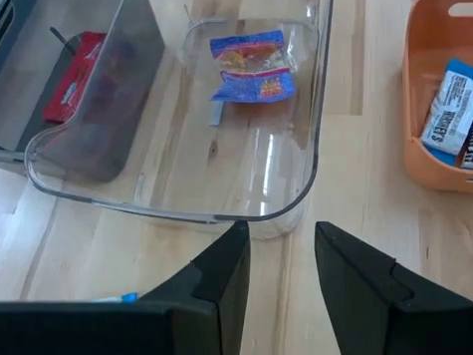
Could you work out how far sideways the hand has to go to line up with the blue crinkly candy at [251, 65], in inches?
left 0.5
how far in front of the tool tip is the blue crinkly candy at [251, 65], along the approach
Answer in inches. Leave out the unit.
9.0
